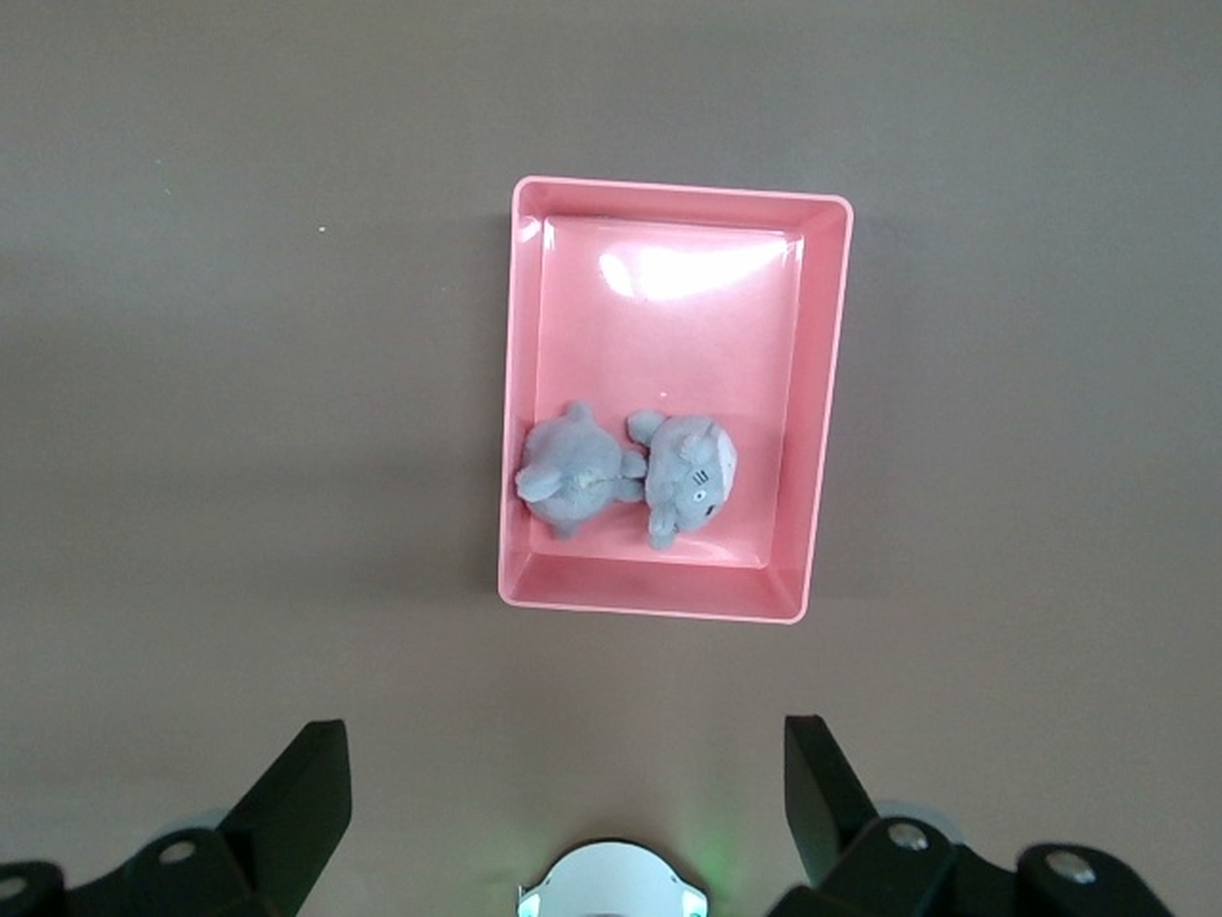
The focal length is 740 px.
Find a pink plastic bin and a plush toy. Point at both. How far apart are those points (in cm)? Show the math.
Pink plastic bin: at (669, 297), depth ≈ 62.7 cm
Plush toy: at (694, 457), depth ≈ 57.6 cm
Gap across the image ≈ 13.7 cm
Depth gap = 62.7 − 57.6 = 5.1 cm
Distance = √(gap across the image² + depth gap²) = √(13.7² + 5.1²) = 14.6 cm
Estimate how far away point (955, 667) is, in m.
0.688
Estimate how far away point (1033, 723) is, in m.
0.697
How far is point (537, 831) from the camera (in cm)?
73.2
